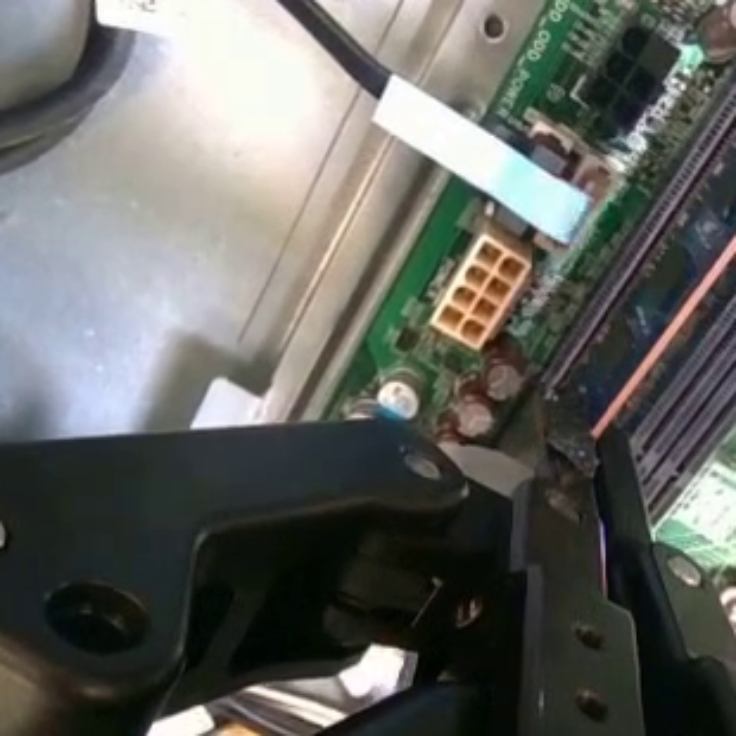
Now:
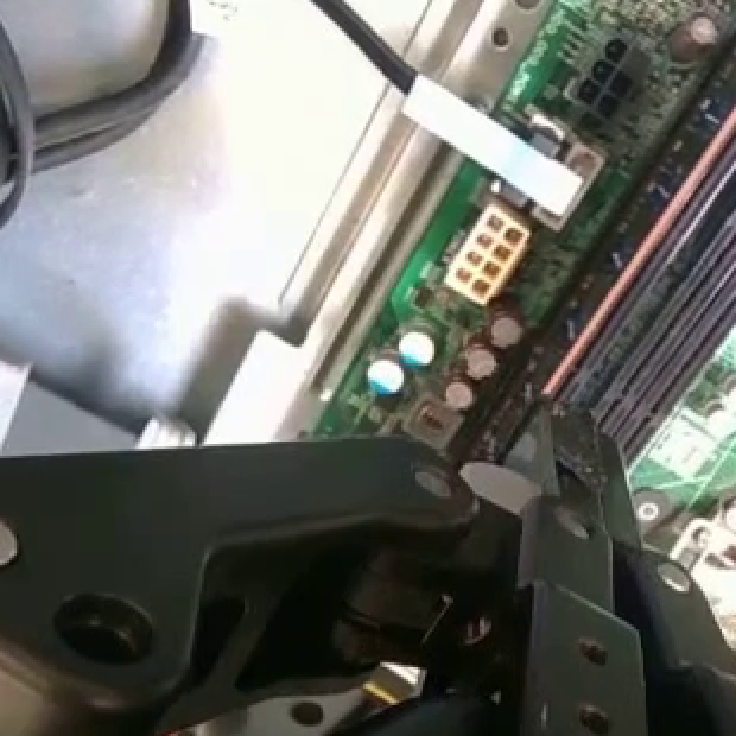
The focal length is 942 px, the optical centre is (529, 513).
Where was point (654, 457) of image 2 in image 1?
[679, 517]
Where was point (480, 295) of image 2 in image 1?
[473, 338]
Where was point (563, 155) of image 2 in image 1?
[571, 170]
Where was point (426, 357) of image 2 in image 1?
[410, 410]
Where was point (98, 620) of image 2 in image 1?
on the gripper
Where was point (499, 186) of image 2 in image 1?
[493, 209]
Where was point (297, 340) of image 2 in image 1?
[260, 387]
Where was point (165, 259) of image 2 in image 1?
[103, 294]
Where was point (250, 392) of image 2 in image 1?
hidden
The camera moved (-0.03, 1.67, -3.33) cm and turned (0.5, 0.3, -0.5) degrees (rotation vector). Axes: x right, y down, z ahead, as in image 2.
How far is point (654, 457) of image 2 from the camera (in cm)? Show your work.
Match in image 1: (679, 517)
Lens distortion: small
With the camera's turn undone = (679, 517) rotated by (-0.5, -0.3, 0.5) degrees = (674, 527)
Parallax in y = 527 - 457 = 70 px
Pixels from centre = 527 - 513 = 14 px
Depth = (focal length × move down - pixels from centre × move ahead) / parallax = (942 × 1.67 - 14 × (-3.33)) / 70 = (1573.14 - (-46.62)) / 70 = 1619.76 / 70 = 23.1 cm
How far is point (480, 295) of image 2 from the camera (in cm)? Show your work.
Match in image 1: (473, 338)
Lens distortion: small
With the camera's turn undone = (473, 338) rotated by (-0.5, -0.3, 0.5) degrees = (470, 346)
Parallax in y = 346 - 295 = 51 px
Pixels from centre = 346 - 513 = -167 px
Depth = (focal length × move down - pixels from centre × move ahead) / parallax = (942 × 1.67 - (-167) × (-3.33)) / 51 = (1573.14 - 556.11) / 51 = 1017.03 / 51 = 19.9 cm
